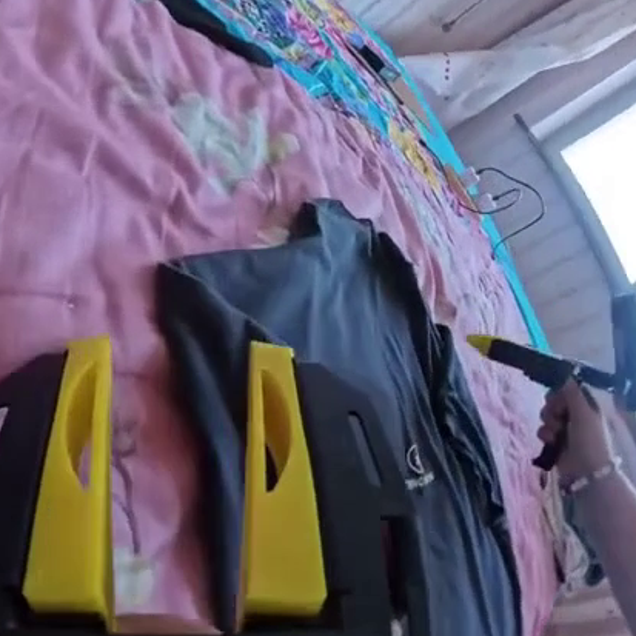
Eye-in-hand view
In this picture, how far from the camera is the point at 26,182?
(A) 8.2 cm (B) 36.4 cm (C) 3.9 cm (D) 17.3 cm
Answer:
D
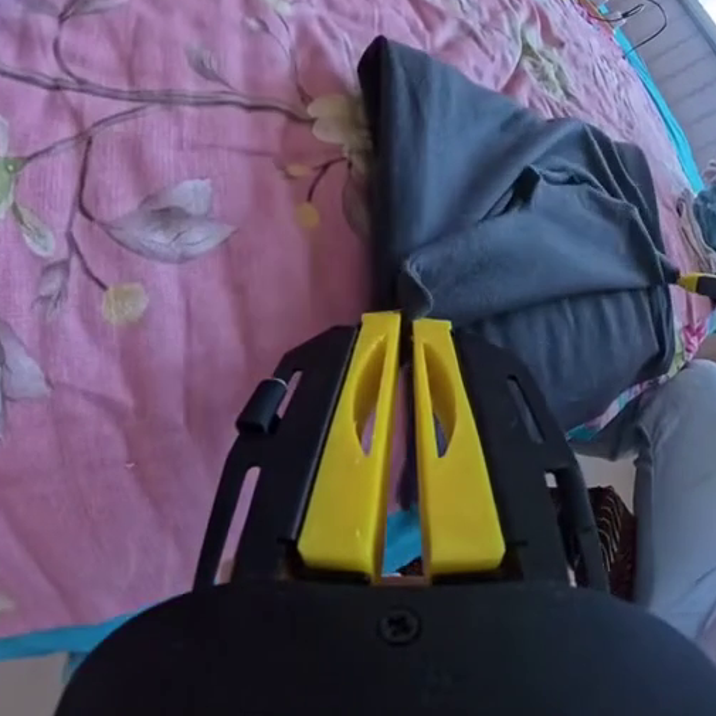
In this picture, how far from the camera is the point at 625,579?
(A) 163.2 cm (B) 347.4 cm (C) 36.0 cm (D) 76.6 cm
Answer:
C
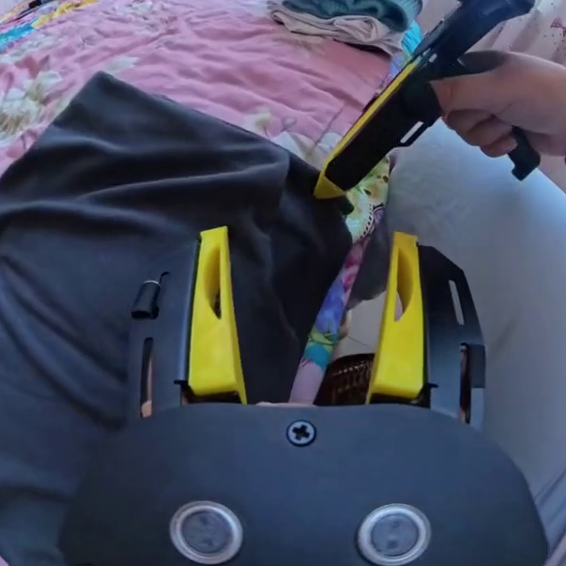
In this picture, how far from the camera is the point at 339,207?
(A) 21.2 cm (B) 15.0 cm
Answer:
A
